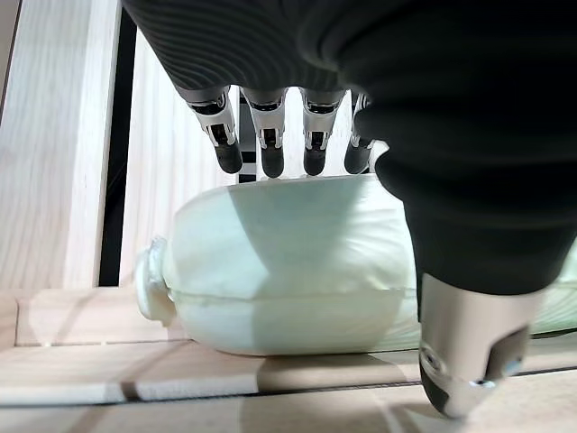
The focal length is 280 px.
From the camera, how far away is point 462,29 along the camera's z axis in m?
0.038

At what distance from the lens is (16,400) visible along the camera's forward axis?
0.082m

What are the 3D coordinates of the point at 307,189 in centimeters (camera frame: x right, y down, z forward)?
(0.5, -1.7, 10.8)

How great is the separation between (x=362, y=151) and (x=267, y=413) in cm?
13.2

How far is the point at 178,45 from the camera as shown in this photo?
69 millimetres

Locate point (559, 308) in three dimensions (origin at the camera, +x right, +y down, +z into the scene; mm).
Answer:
(98, 28, 104)

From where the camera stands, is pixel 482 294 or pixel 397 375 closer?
pixel 482 294

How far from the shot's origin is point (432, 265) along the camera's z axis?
6.0 centimetres

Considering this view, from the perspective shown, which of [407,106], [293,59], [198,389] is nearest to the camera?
[407,106]

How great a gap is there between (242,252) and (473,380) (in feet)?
0.243

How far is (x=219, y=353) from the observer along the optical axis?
0.376 ft

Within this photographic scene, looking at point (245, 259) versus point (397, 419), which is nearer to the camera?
point (397, 419)

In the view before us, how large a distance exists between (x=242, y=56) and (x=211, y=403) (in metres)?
0.097

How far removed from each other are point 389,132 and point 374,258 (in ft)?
0.181

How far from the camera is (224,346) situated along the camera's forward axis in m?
0.104

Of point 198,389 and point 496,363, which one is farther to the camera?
point 198,389

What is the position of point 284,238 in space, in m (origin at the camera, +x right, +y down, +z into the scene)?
(-0.004, 0.002, 0.097)

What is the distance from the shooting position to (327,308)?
0.093 m

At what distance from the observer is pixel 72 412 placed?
0.259 ft

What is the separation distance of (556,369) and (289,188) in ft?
0.383

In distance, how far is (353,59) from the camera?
0.165 ft

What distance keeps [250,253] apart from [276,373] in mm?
44

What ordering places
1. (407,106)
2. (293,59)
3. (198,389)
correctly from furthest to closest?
(198,389) > (293,59) > (407,106)
